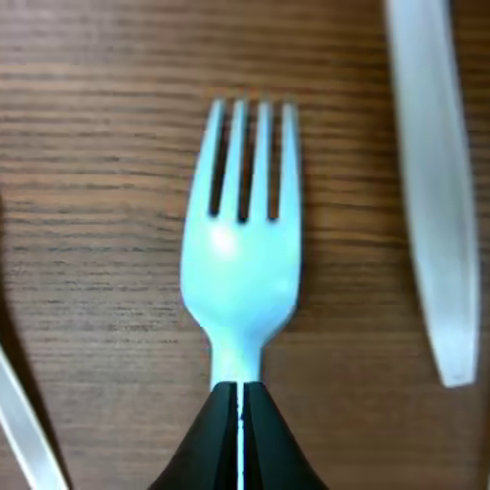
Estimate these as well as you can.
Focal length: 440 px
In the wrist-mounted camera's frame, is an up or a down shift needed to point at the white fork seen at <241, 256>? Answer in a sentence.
For the jaws to point directly at the white fork seen at <241, 256>, the camera frame direction is up.
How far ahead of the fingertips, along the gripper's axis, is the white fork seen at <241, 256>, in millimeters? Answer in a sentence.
The axial distance from the jaws to the white fork seen at <241, 256> is 13 millimetres.
